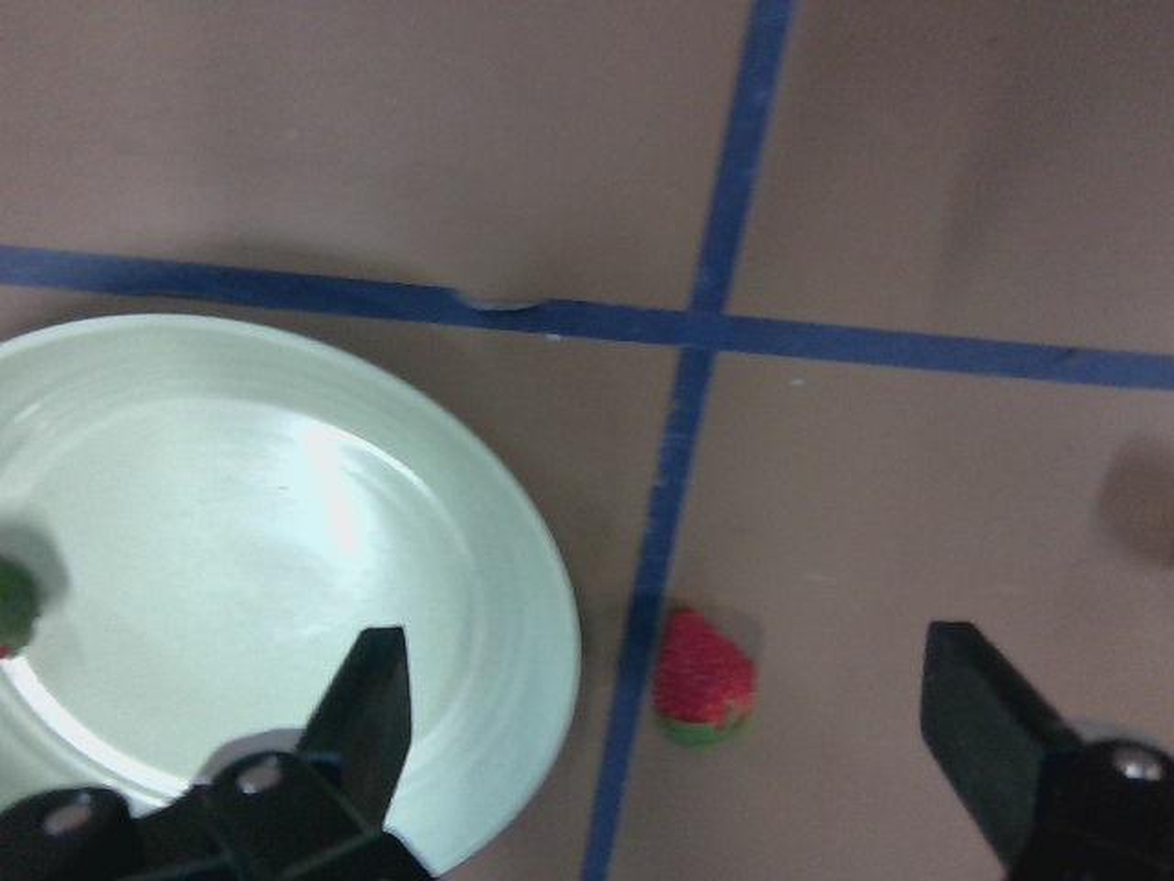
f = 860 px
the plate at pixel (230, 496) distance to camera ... 22.8 cm
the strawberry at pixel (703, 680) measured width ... 3.0 cm
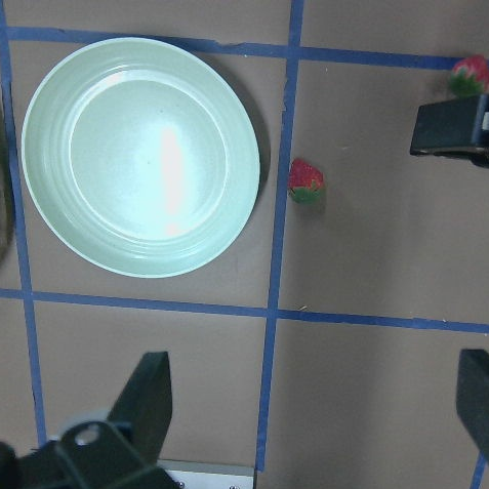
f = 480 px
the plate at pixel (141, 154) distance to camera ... 41.0 cm
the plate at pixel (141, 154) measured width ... 19.5 cm
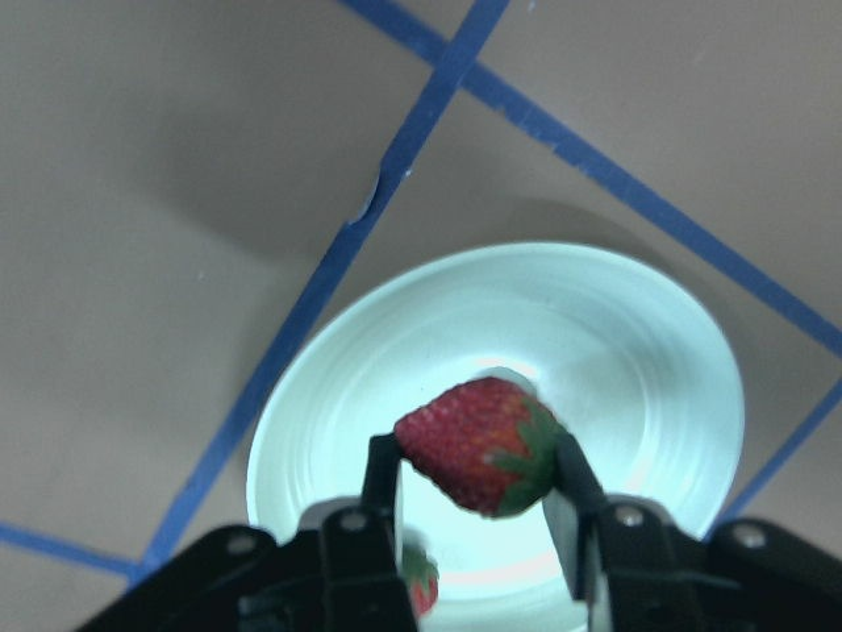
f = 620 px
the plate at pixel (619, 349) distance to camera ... 24.4 cm
